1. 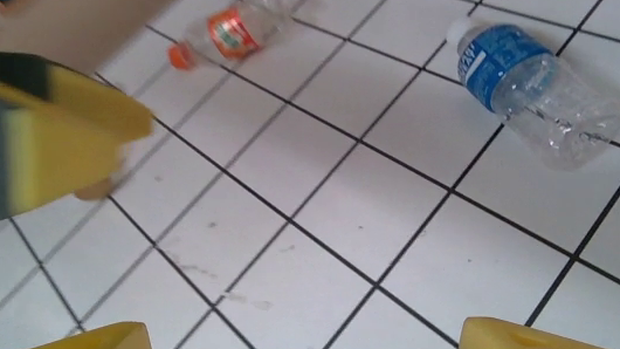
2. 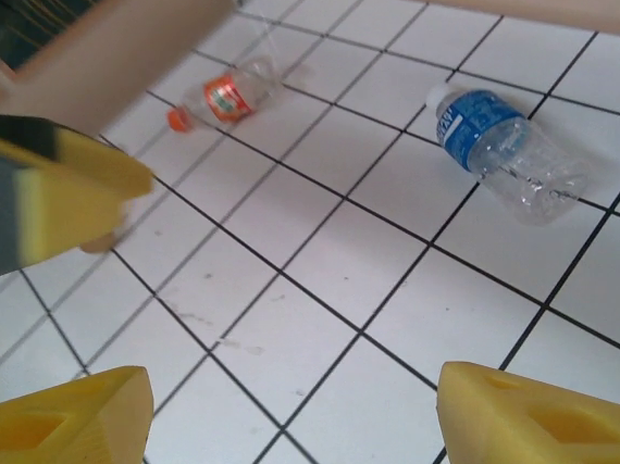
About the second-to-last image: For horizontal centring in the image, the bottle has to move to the left.
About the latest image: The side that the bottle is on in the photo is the right.
